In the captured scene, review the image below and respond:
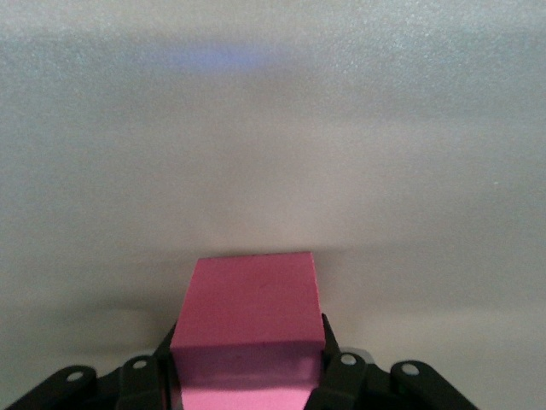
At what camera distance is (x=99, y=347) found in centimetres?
19.5

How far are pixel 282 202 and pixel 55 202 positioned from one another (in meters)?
0.107

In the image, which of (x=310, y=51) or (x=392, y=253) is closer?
(x=310, y=51)

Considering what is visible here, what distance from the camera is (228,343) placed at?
0.401 feet

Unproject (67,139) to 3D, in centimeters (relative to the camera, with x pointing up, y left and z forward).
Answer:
(2.9, 9.0, 14.2)

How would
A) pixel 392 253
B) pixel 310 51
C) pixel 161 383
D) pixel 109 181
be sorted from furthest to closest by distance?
pixel 392 253
pixel 109 181
pixel 310 51
pixel 161 383

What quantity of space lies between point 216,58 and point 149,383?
117mm

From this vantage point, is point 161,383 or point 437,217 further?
point 437,217

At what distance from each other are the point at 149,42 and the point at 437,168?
134mm

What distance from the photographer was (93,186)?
15.1cm

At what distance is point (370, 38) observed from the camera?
0.419 ft

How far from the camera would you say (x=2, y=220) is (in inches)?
6.21

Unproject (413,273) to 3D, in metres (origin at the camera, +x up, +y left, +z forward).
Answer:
(-0.036, -0.074, 0.176)

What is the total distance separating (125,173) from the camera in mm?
149

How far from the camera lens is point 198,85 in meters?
0.134

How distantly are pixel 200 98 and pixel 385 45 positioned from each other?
7.7 centimetres

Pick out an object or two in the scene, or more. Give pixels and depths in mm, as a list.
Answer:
- pink-red cube [247,320]: 132 mm

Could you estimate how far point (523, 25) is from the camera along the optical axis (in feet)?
0.417
